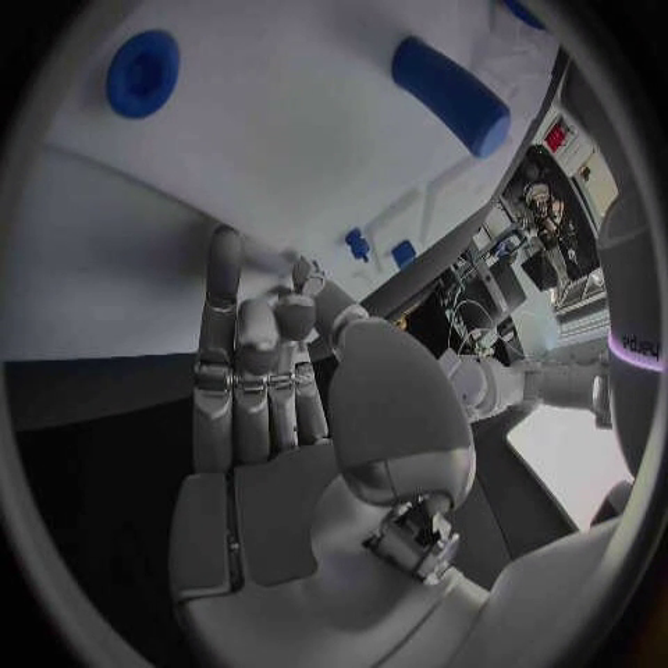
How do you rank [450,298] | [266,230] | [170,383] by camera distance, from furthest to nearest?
[450,298], [170,383], [266,230]

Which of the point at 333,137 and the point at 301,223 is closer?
the point at 333,137

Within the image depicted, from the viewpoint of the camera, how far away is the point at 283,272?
139 millimetres

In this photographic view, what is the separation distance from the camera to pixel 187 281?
3.48 inches

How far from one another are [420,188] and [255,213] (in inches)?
5.34

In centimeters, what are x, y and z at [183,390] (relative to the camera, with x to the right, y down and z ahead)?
(-20.7, 6.5, 21.5)

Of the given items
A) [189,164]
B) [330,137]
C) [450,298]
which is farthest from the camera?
[450,298]

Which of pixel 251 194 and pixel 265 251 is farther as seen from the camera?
pixel 265 251

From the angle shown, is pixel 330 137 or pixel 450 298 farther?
pixel 450 298

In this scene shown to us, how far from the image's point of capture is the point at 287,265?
135mm

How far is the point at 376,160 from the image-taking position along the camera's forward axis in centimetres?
9.1

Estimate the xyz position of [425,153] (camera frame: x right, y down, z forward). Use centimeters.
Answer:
(6.7, -10.1, 9.8)

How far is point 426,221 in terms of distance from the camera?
0.569ft

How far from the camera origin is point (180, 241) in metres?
0.067

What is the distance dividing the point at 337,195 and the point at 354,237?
0.041m

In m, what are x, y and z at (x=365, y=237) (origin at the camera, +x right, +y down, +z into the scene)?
(0.032, -0.068, 0.156)

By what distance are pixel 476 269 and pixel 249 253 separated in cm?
138.2

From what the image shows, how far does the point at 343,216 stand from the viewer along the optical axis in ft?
0.401

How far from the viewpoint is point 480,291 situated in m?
1.011

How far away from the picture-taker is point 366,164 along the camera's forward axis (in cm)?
9.1

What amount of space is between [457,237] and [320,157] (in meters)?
0.379

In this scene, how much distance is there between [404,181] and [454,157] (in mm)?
57

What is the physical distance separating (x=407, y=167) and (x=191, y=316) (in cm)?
17.4
